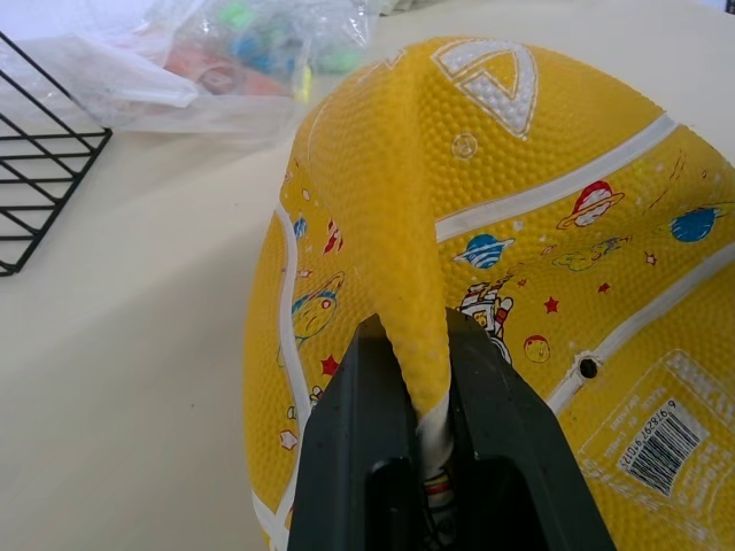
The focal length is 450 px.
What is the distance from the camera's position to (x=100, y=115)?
1.203 ft

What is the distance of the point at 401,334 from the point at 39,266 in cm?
29.6

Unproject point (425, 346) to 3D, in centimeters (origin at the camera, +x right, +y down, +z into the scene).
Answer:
(0.8, 1.0, 6.6)

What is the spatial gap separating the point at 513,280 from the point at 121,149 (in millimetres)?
347

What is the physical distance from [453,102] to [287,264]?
0.226 feet

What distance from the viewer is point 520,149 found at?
9.3 cm

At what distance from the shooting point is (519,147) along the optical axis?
0.306ft

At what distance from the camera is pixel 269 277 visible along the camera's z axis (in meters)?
0.143

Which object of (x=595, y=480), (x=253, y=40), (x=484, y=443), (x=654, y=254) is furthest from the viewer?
(x=253, y=40)

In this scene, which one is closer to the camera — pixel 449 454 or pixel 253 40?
pixel 449 454

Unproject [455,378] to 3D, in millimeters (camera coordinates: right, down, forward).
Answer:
(13, 15, 66)

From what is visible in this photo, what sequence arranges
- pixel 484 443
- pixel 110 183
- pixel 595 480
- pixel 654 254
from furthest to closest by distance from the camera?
pixel 110 183 → pixel 654 254 → pixel 595 480 → pixel 484 443

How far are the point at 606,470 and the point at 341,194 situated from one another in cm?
9.2

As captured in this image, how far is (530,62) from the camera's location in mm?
96

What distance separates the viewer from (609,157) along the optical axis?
102 mm

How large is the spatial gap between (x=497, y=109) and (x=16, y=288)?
0.296m

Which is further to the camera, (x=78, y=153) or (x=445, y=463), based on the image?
(x=78, y=153)

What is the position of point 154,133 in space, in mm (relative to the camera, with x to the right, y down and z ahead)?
(-173, -116, 362)

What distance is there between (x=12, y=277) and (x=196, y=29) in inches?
11.07

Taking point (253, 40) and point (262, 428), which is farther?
point (253, 40)

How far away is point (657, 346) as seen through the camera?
0.127 meters

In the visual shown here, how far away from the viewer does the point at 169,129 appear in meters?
0.342

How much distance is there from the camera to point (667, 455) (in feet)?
0.376
